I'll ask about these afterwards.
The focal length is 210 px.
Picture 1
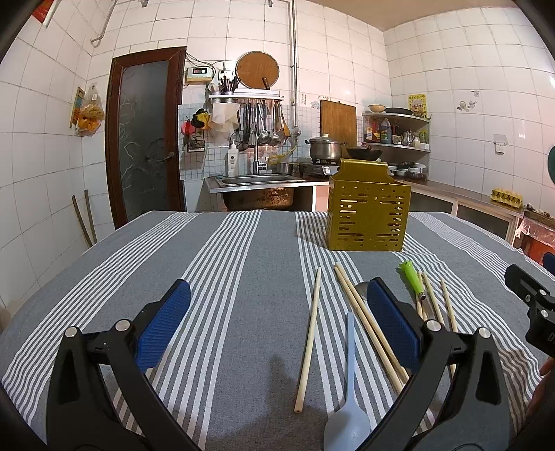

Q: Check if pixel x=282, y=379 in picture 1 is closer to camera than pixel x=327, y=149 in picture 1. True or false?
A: True.
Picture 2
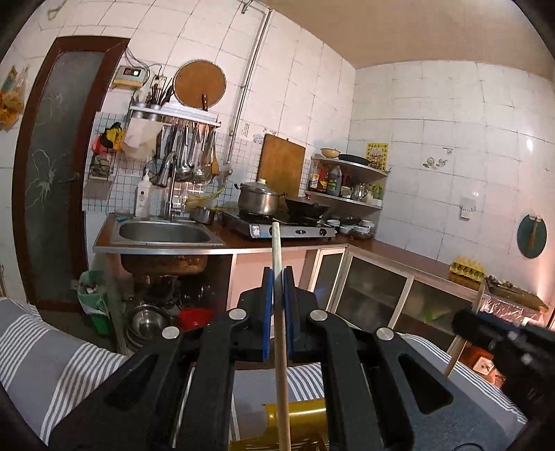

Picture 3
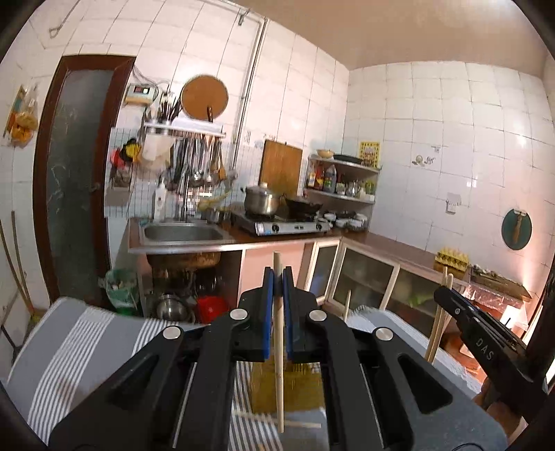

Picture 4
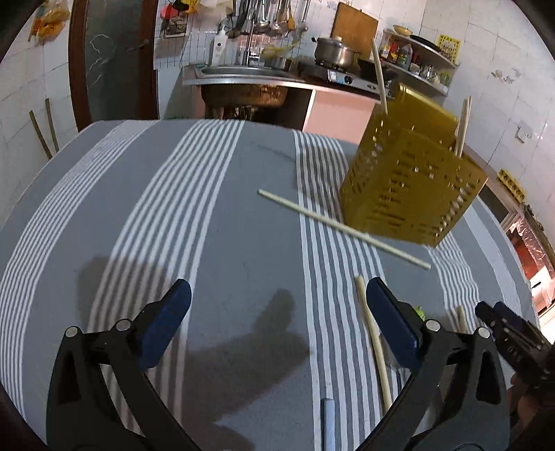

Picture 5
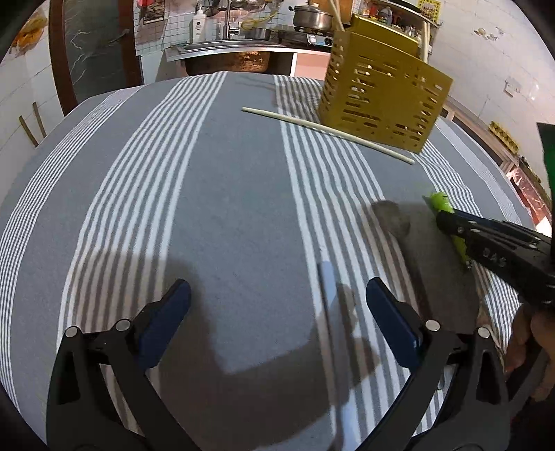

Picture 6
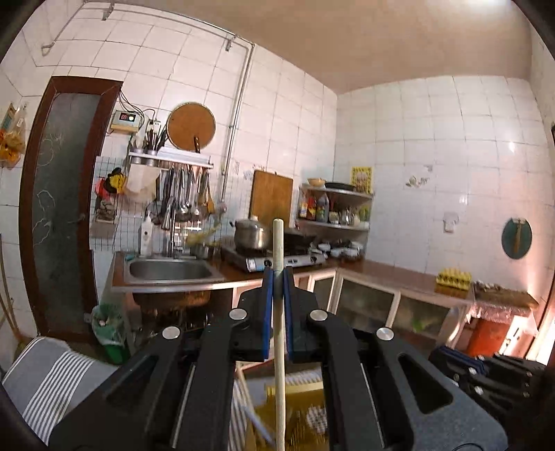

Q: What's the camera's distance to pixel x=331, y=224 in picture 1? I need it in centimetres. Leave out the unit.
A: 37.6
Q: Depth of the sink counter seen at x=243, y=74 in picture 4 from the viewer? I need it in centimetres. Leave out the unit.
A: 78.5
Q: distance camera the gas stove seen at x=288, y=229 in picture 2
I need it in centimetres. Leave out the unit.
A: 122.1
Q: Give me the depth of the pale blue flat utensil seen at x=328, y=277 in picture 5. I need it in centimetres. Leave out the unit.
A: 13.2
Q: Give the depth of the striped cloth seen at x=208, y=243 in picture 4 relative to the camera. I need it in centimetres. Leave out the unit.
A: 18.6
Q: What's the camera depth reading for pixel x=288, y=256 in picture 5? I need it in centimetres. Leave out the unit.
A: 13.9
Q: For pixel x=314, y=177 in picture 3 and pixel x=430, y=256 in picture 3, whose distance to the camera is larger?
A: pixel x=314, y=177 in picture 3
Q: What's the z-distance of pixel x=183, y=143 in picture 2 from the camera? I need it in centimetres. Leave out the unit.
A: 113.3
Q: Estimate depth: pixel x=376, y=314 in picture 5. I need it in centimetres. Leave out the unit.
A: 9.7
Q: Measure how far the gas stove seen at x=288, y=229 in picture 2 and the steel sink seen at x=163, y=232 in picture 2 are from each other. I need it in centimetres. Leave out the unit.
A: 67.8
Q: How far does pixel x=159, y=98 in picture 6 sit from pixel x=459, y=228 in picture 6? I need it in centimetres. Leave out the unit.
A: 253.5
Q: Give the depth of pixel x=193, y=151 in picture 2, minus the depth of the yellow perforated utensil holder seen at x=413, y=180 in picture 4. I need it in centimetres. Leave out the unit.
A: 101.3
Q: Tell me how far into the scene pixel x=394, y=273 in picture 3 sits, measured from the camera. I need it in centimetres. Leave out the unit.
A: 133.8
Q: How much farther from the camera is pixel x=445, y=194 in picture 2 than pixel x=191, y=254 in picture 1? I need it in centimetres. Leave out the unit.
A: 102.3
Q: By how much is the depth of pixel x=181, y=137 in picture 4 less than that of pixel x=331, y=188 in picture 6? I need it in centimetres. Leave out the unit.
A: 167.2
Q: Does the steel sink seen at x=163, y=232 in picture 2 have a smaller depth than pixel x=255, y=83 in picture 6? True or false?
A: True.
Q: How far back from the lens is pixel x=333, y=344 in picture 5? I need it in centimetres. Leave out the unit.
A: 10.6
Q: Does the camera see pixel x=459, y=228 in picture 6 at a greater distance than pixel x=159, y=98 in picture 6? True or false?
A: True.
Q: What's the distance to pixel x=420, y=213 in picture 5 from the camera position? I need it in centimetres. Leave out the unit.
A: 17.8
